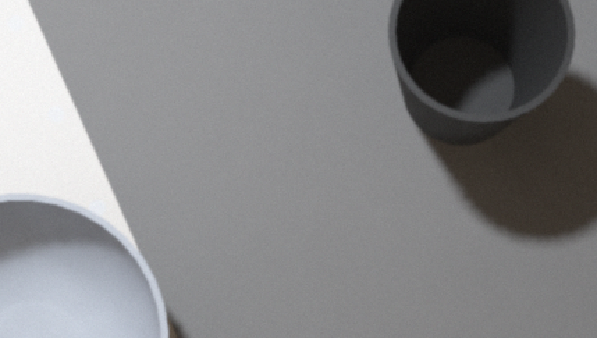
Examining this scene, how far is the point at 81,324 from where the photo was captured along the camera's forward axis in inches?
28.76

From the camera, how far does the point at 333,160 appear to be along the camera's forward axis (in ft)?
2.472

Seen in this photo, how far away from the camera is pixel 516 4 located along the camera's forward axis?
0.719 meters

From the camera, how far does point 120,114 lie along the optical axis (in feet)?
2.487

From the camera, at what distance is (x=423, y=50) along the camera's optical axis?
76.0 cm

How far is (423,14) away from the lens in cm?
72.5

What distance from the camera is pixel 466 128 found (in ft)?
2.282

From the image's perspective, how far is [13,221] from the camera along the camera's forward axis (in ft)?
2.349

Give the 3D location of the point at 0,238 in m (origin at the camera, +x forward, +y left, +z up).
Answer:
(0.722, 0.131, -0.031)

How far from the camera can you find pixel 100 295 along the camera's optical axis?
0.728m

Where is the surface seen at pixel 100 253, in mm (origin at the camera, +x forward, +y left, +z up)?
(718, 86, -37)
